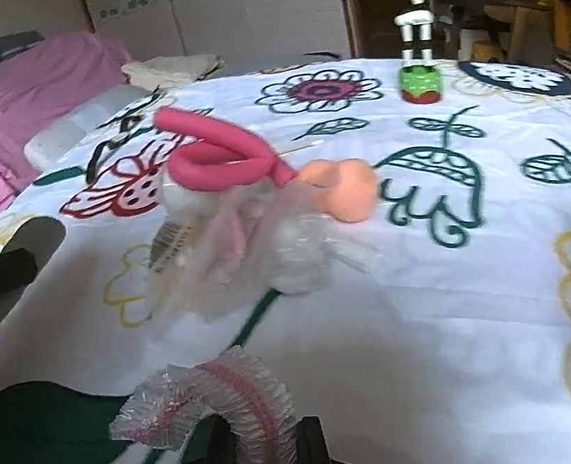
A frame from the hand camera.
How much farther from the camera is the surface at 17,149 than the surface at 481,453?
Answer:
118.5 cm.
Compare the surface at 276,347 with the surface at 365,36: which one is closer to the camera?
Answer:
The surface at 276,347.
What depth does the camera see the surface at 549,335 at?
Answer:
17.1 cm.
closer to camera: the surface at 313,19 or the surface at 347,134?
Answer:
The surface at 347,134.
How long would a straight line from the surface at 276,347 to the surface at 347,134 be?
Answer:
23.1 cm.
